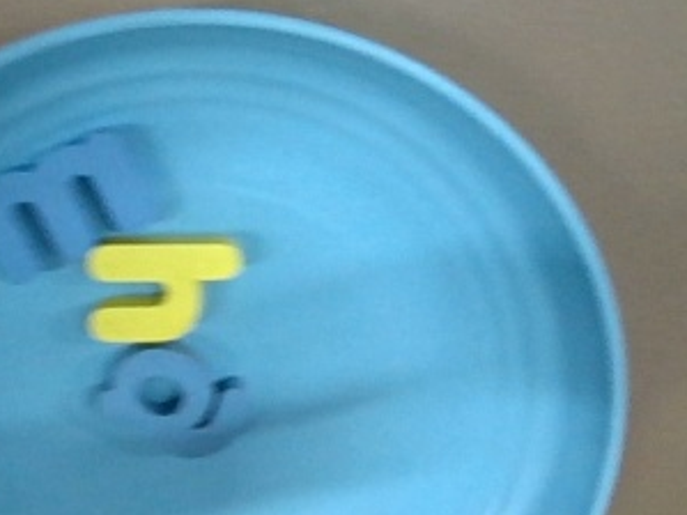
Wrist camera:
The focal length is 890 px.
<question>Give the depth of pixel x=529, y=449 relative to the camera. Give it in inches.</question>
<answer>8.9in</answer>
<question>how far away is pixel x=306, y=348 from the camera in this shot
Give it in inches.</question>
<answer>8.4in</answer>
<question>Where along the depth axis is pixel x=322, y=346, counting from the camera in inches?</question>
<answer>8.4in</answer>
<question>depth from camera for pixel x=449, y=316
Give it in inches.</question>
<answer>8.5in</answer>
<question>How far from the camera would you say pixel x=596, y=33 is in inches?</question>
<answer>8.3in</answer>
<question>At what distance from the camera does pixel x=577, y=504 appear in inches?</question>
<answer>8.7in</answer>
